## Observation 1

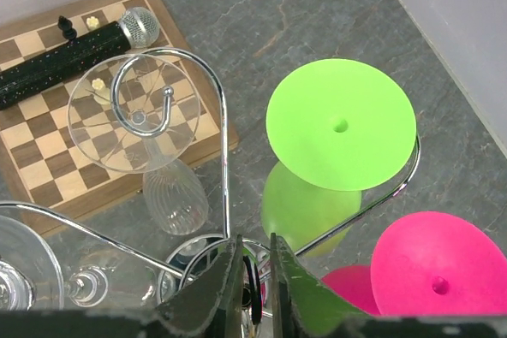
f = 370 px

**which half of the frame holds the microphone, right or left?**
left

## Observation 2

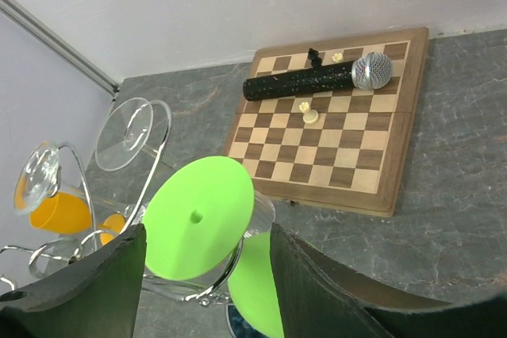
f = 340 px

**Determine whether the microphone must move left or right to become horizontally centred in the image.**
left

